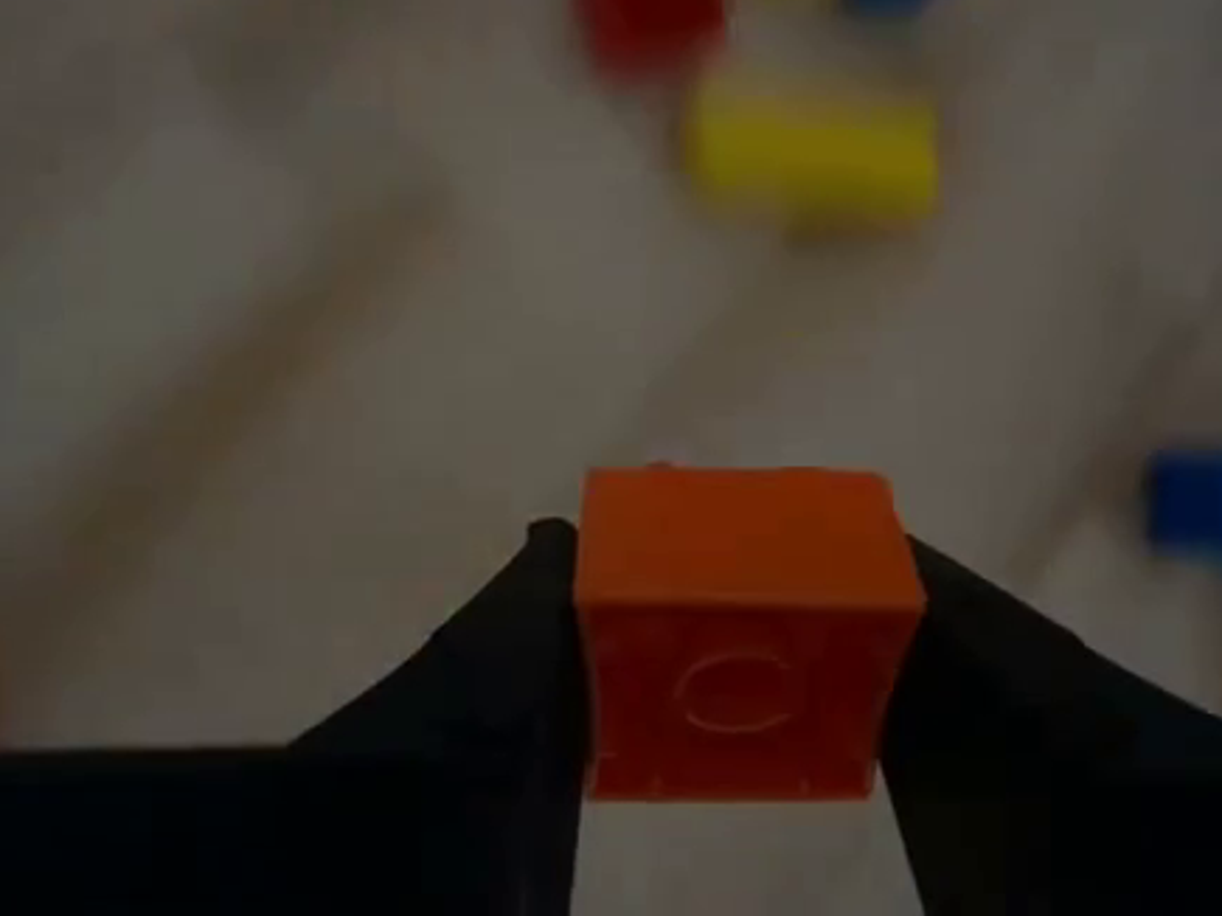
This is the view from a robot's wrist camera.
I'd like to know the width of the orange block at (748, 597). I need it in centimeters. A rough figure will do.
3
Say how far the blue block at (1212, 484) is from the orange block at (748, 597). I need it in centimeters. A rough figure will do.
28
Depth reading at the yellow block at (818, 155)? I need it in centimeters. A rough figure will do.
25
